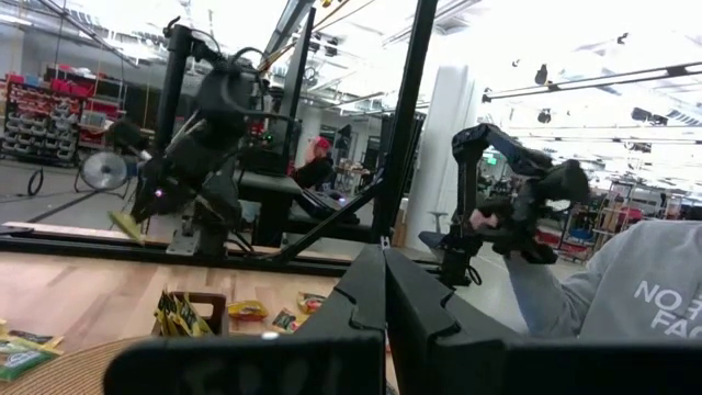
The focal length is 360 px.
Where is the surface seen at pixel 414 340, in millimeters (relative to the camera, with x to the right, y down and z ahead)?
(12, 28, 71)

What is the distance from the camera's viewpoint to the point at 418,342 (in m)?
0.068

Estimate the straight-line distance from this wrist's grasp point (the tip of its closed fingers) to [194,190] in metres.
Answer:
0.458

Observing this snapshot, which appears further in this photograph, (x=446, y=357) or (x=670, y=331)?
(x=670, y=331)

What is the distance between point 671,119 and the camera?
13.120 ft

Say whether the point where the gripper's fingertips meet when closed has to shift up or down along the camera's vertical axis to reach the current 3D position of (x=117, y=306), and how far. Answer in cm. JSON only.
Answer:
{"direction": "down", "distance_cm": 12.9}

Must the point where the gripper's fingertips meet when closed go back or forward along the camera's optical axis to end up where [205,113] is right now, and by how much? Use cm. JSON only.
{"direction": "forward", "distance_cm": 33.4}

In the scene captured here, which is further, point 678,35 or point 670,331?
point 678,35

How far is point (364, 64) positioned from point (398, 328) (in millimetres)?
4836

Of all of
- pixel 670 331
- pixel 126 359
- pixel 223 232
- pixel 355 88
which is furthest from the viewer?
pixel 355 88

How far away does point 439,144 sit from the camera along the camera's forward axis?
3.481 meters

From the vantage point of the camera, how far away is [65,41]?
3.807m

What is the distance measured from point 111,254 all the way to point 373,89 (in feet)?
14.170

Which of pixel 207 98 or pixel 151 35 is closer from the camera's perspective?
pixel 207 98

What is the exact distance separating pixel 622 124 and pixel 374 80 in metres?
3.016

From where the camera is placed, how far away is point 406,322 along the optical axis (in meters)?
0.075

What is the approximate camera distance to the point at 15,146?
11.619 ft

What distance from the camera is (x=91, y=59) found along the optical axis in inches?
152.92

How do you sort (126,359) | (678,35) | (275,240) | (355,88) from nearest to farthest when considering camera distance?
(126,359)
(275,240)
(678,35)
(355,88)

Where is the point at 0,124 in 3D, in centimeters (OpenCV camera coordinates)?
(-349.4, -74.9, 348.1)

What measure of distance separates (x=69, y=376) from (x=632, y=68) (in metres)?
5.063

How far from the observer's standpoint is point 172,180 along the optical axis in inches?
18.50

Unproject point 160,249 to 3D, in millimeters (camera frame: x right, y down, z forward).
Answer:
(-381, 97, 696)

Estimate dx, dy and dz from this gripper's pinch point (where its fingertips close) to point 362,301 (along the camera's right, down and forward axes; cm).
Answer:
(-0.8, 0.1, -3.9)

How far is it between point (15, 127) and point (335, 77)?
3437 millimetres

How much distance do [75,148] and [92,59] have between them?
1029 millimetres

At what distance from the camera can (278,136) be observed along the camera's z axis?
3.922 feet
